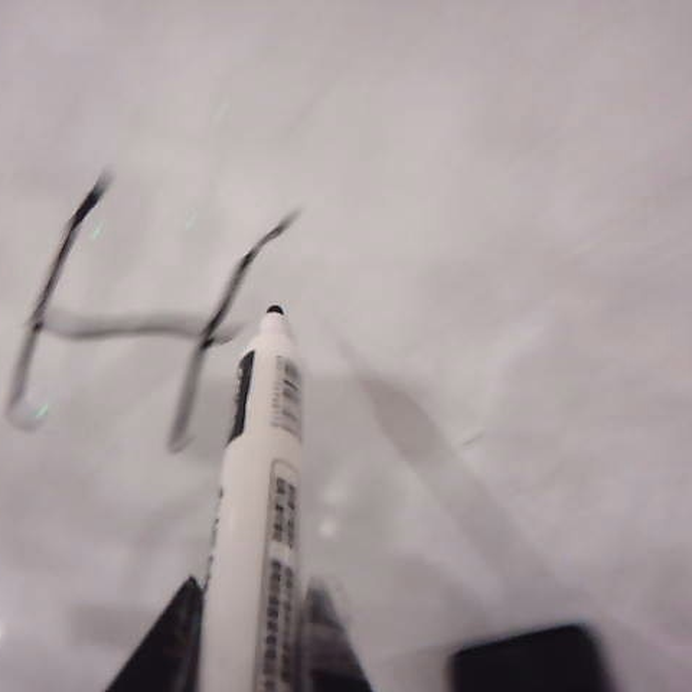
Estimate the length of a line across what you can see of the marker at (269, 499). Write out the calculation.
True span ≈ 1.3 cm
Edges: (219, 497), (297, 501)
Span in the image = √((297 - 219)² + (501 - 497)²) = 78 px
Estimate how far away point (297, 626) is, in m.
0.085
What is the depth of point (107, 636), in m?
0.256
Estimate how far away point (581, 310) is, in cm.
17.8
